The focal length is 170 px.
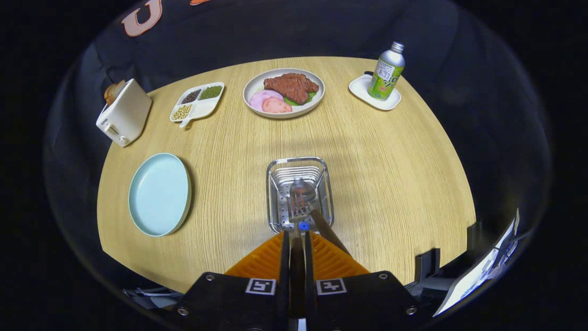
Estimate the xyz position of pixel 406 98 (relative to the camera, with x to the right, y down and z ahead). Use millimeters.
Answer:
(343, -234, 413)

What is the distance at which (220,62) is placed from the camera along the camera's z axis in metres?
0.598

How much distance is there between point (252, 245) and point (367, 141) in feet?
1.074

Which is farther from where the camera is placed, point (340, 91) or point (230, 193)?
point (340, 91)

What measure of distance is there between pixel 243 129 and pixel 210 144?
0.287 ft

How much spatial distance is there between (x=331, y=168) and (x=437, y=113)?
95.8 cm

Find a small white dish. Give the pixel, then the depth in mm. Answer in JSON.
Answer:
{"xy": [386, 104], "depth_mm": 394}

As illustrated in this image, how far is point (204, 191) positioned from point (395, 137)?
1.440 feet

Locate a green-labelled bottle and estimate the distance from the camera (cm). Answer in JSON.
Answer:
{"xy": [387, 70], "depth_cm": 30.8}

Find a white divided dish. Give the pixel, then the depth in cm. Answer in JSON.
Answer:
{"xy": [197, 102], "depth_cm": 43.1}

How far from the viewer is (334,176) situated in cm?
31.6

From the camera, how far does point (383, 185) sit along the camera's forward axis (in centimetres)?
30.1

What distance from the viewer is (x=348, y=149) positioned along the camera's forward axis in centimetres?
34.2

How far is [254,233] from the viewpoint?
277 millimetres

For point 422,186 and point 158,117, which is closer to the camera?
point 422,186

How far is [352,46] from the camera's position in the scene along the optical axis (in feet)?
1.764

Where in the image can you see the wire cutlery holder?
(280, 210)

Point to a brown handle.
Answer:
(329, 231)

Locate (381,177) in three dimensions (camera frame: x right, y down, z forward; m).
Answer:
(0.171, 0.028, 0.308)

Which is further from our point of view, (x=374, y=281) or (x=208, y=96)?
(x=208, y=96)

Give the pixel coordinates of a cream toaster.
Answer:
(122, 113)

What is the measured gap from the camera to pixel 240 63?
619 millimetres

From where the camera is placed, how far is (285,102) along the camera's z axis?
40.5cm
